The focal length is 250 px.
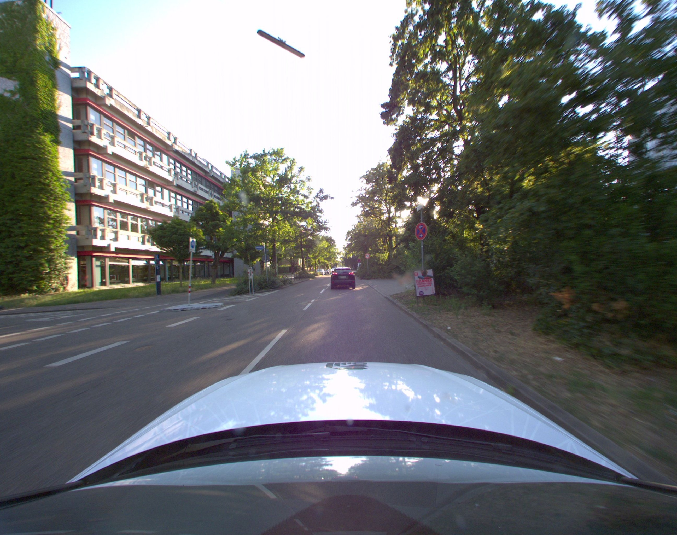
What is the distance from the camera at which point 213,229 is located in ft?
77.8

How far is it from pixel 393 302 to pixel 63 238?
23.8 m

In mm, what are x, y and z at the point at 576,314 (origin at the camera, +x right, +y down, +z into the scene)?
(3533, 723, 3844)

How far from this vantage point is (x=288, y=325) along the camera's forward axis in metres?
7.05

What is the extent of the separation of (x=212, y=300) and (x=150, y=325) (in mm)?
7189

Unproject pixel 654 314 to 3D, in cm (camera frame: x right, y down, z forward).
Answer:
(396, 61, 323)

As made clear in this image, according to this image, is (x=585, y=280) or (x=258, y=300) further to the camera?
(x=258, y=300)

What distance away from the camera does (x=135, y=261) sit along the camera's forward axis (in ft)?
100

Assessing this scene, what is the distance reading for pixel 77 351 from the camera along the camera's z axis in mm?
5529

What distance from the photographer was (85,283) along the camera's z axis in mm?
22612

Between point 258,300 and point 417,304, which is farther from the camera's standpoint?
point 258,300

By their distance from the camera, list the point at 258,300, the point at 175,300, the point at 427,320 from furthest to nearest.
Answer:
the point at 175,300, the point at 258,300, the point at 427,320

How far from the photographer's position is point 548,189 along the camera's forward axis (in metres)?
3.95

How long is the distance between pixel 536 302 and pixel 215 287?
2337 cm

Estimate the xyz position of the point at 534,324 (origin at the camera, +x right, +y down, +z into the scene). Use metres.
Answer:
(3.37, 1.02, 4.47)

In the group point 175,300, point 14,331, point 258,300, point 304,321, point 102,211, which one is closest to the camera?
point 304,321

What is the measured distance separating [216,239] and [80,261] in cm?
1064

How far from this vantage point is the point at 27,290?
1743cm

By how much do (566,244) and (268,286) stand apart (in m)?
17.6

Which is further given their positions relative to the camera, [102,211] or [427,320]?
[102,211]

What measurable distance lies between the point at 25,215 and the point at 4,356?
743 inches

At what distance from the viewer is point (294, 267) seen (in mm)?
78716

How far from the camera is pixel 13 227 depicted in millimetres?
16970
